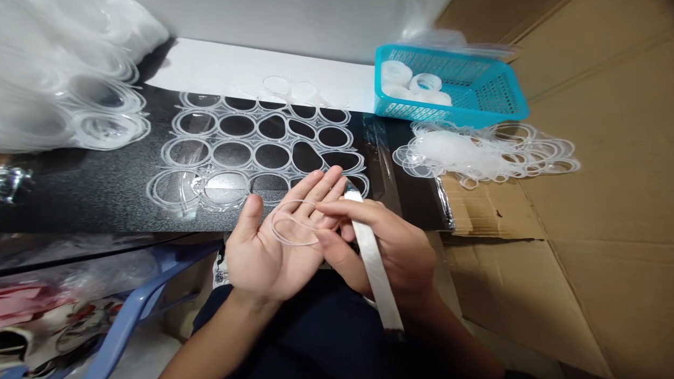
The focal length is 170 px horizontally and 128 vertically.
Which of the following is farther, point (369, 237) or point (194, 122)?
point (194, 122)

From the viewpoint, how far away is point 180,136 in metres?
0.23

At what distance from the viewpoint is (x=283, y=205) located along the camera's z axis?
166 millimetres

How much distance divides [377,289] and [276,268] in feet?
0.28

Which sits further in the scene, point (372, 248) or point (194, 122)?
point (194, 122)

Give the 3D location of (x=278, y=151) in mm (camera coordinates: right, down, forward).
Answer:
(-99, -85, 266)

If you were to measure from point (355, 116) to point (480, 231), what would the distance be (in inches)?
13.82

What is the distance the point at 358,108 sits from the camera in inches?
13.52

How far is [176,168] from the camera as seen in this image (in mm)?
215

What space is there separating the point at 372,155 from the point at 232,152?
0.24 metres

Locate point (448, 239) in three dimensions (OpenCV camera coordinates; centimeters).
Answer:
(28.0, 16.8, 47.2)

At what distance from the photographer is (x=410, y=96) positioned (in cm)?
33.0

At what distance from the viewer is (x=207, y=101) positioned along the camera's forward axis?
0.26m

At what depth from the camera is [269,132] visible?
0.28 metres

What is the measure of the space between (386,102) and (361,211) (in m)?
0.30

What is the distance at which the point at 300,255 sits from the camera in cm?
16.4

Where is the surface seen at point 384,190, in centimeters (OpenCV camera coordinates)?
(7.9, 0.1, 29.6)

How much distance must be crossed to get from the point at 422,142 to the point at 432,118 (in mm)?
74

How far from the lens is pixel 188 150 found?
228 mm

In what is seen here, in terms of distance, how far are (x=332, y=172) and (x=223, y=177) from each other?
0.17 meters
